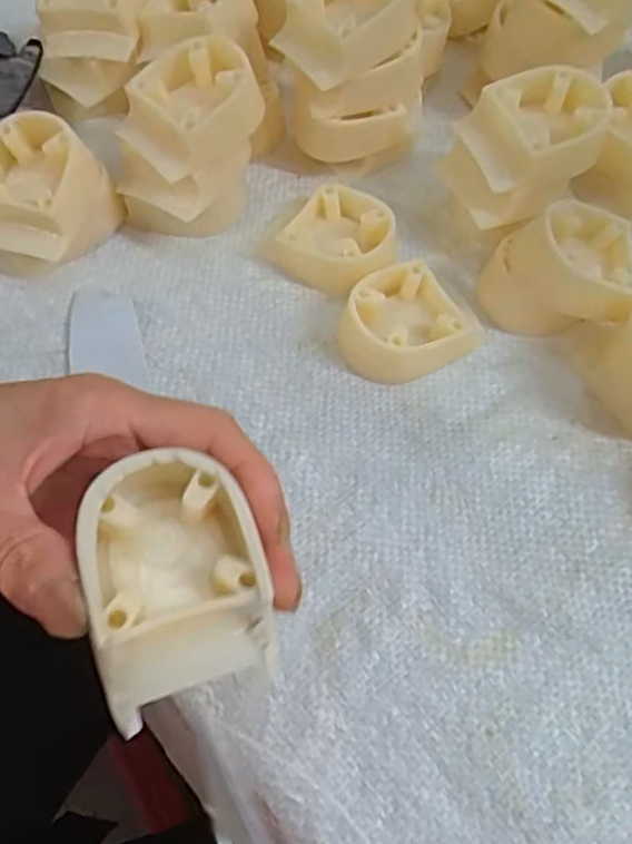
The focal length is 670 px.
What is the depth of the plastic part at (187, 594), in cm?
17.9
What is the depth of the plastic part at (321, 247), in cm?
31.7
